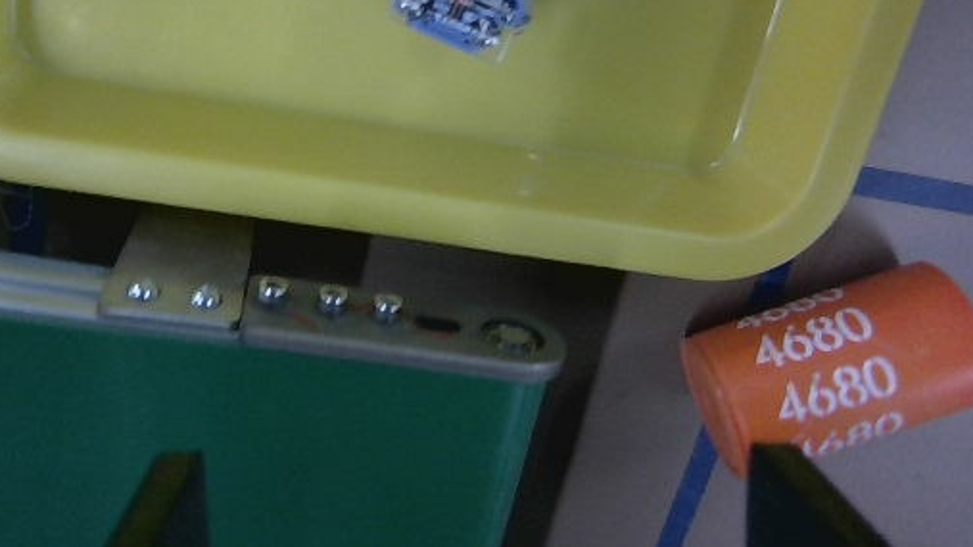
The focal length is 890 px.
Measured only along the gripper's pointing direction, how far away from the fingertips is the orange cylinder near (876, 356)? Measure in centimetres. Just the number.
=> 10.8
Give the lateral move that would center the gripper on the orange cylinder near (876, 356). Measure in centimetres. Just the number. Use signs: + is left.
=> -13.0
